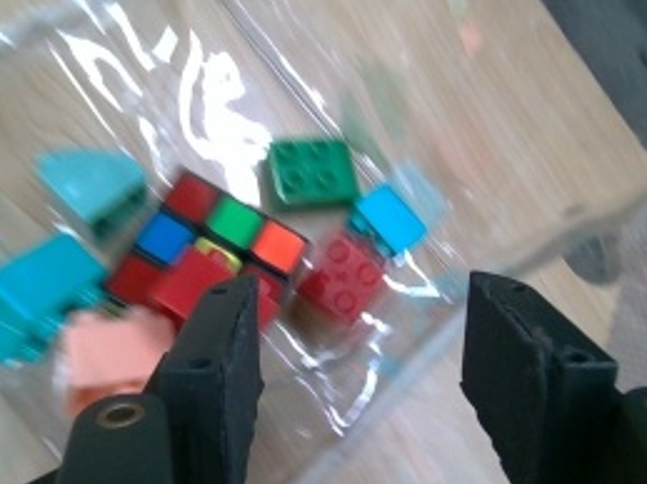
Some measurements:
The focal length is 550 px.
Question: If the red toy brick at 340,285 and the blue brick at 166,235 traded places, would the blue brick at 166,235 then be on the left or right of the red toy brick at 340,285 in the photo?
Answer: right

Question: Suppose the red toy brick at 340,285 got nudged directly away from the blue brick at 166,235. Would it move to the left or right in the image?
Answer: right

